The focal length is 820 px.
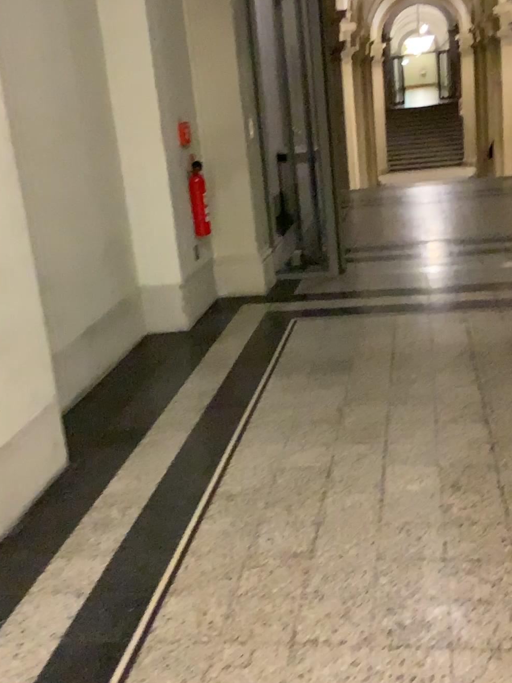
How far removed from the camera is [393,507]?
9.25ft

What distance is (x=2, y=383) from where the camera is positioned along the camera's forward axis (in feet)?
9.69

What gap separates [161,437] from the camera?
3.57 meters

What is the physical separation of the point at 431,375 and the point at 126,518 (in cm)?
174

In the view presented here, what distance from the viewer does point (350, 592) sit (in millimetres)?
2383

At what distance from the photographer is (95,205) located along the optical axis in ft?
15.2

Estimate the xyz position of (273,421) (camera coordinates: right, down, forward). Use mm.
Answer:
(76, 352, 3633)

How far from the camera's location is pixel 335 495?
9.64ft

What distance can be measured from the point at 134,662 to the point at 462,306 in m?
3.33

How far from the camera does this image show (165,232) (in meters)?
4.97

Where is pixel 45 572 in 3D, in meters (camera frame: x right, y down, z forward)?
(-0.66, 0.72, 2.62)

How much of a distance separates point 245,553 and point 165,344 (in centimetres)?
248

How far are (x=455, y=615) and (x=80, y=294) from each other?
2.77 m

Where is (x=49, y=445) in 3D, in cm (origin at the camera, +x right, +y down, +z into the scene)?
(-82, 41, 331)

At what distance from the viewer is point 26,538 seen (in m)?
2.85

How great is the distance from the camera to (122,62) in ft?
15.4

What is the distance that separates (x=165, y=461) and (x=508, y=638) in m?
1.60
